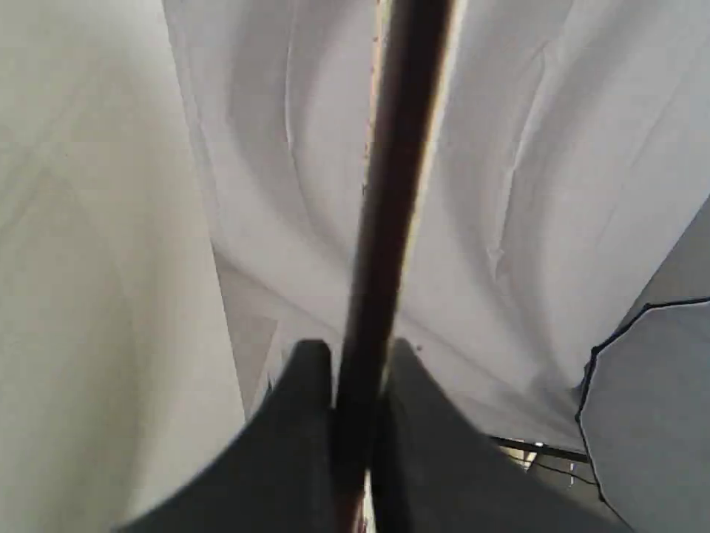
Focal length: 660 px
> Is the spot at <261, 63> less than 0.86m away from where the picture was taken? Return JSON.
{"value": false}
> State how much farther from the camera the spot at <260, 295> is than the spot at <126, 222>. [metres] Return JSON.
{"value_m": 1.7}
> Is it the spot at <541, 109> or the spot at <641, 308> that's farther from the camera? Return JSON.
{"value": "spot at <641, 308>"}
> What's the camera-distance offset of the spot at <484, 153> beyond the spot at <42, 452>, in metres? Return JSON.
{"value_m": 1.2}
> how far away is the spot at <541, 109> from the spot at <260, 295>
[metres] Return JSON.
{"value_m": 1.1}
